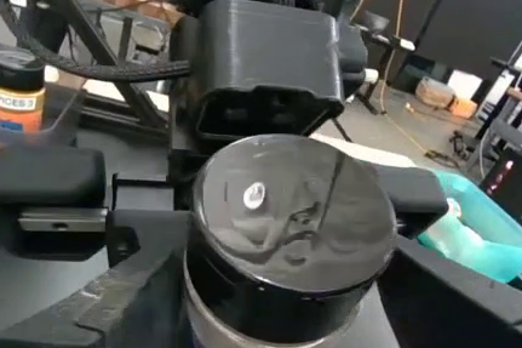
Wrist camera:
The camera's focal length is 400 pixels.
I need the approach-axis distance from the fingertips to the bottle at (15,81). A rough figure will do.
25 cm
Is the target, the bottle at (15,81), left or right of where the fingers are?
left
